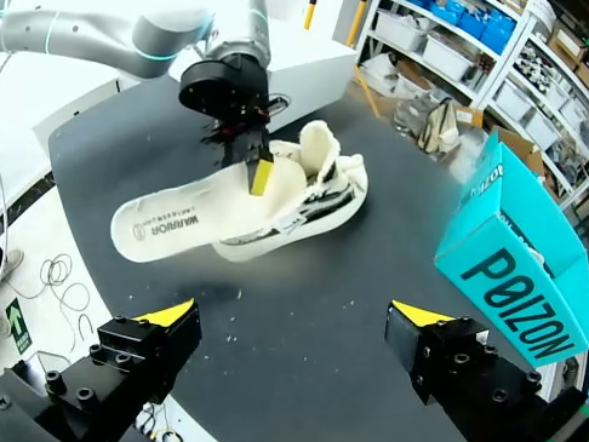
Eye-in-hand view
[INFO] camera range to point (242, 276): 31.9 cm
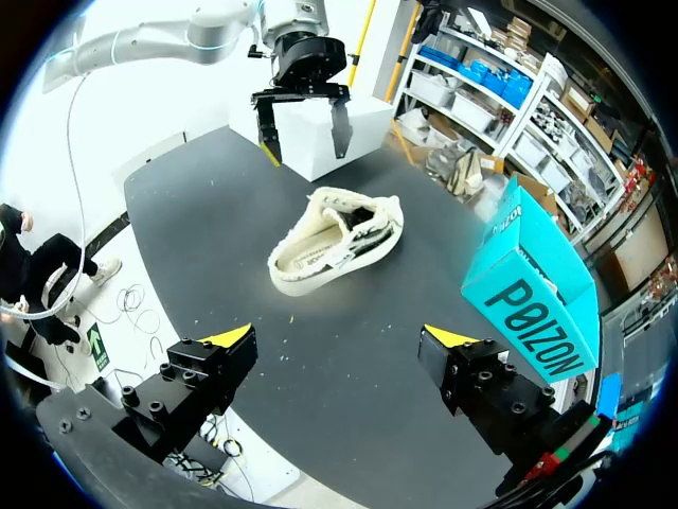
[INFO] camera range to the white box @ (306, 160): 42.7 cm
